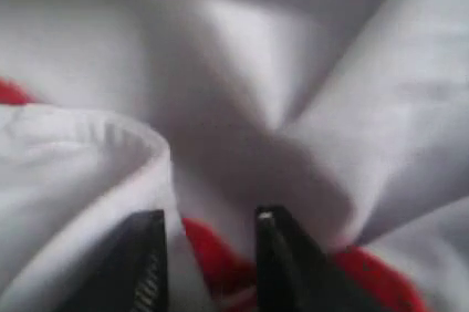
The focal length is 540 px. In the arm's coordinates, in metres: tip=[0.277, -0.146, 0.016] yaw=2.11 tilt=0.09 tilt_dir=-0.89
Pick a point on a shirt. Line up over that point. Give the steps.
Shirt: at (347, 30)
Going straight down, the gripper lands at: (217, 183)
Error right in the image ≈ 0.032 m
Error up in the image ≈ 0.042 m
Image right, in the arm's axes = (cos(yaw), sin(yaw)) = (cos(2.11), sin(2.11)) = (-0.513, 0.858)
Image up, in the arm's axes = (-sin(yaw), cos(yaw)) = (-0.858, -0.513)
Move = error right × image right + error up × image up = 0.032 × (-0.513, 0.858) + 0.042 × (-0.858, -0.513) = (-0.052, 0.006) m
Goal = tip + move = (0.277, -0.146) + (-0.052, 0.006) = (0.225, -0.140) m
Length of the move = √((-0.052)² + 0.006²) = 0.052 m
Already lined up (within 0.02 m)? 0.052 ≥ 0.02, so no
